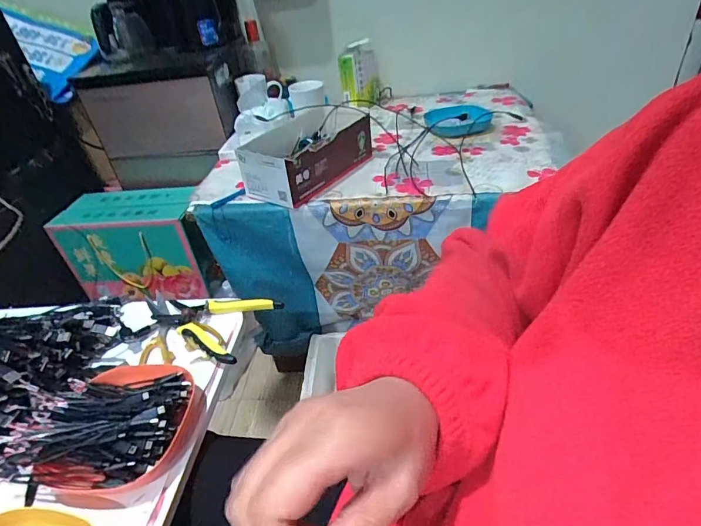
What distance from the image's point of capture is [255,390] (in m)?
1.10

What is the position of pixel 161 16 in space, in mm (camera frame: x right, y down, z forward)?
(-406, -530, 914)

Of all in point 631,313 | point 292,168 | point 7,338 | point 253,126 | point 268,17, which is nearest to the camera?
point 631,313

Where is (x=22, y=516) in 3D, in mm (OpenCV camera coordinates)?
(-280, 216, 363)

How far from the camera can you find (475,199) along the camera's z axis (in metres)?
0.72

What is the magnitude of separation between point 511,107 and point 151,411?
995mm

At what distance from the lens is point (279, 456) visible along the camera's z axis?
18.9 centimetres

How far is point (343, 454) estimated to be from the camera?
18.4cm

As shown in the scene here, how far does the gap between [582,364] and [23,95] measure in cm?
111.6

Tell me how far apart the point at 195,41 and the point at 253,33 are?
14.7cm

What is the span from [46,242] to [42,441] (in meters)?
0.72

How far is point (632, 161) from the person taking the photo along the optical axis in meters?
0.23

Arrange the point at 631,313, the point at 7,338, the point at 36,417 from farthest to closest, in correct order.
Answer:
the point at 7,338
the point at 36,417
the point at 631,313

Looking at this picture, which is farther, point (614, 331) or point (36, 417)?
point (36, 417)

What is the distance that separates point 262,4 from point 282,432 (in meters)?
1.05

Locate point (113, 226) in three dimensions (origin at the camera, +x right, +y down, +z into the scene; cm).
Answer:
(-50.8, -7.9, 91.1)

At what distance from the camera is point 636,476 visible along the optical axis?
7.37 inches

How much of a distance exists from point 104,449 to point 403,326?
1.009 ft

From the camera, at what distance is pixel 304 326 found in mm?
987

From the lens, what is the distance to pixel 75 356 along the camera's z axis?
51.5cm

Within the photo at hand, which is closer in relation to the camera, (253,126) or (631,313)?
(631,313)

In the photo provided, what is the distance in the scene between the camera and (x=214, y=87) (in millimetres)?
926

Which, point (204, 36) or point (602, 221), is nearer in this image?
point (602, 221)
